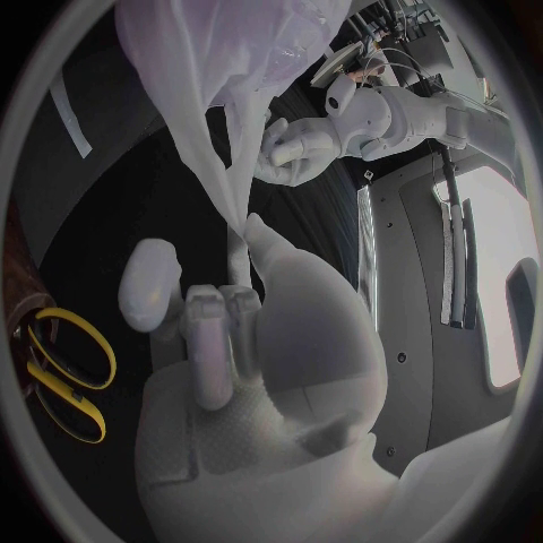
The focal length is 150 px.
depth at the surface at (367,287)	56 in
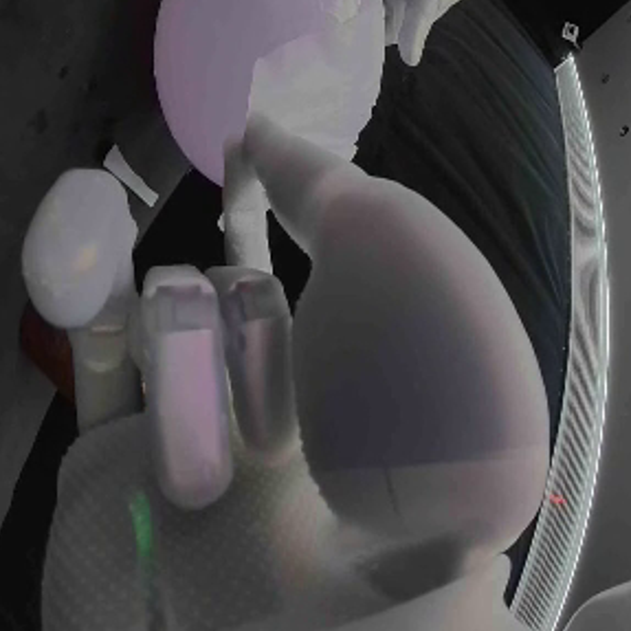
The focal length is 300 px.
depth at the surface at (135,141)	8 in
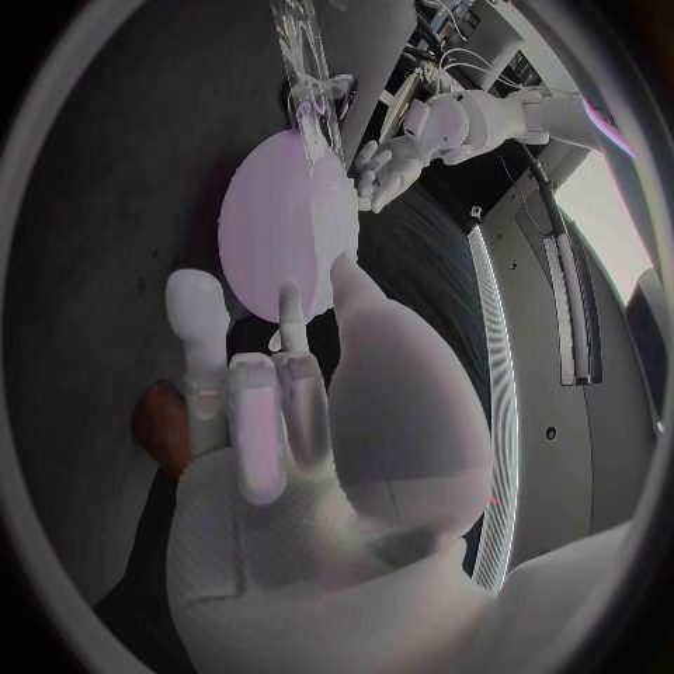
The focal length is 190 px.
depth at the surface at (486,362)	50 in
